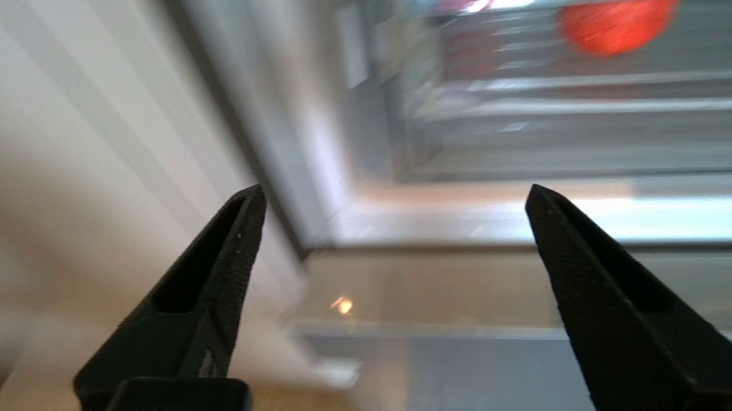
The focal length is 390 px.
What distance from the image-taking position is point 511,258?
293 millimetres

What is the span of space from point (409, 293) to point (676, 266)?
19.1 centimetres

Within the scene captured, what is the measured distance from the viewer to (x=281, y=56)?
19.0 cm

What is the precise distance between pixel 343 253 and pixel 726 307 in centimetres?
26.4

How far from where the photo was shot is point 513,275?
0.936ft

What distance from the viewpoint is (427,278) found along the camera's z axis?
0.958 feet

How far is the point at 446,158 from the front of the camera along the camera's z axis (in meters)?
0.270

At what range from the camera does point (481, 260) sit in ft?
0.969

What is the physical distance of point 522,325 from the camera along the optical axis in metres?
0.265

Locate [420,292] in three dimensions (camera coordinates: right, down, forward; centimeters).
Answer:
(4.0, 6.3, 28.6)

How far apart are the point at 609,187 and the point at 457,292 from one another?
0.409 feet

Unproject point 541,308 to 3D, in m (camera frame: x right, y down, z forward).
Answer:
(0.121, 0.071, 0.270)

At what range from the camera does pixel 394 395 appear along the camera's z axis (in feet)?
1.497

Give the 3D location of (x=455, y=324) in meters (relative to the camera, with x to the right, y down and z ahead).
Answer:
(0.061, 0.082, 0.270)

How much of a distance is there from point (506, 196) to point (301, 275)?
161 millimetres

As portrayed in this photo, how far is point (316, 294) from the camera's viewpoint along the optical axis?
0.293m
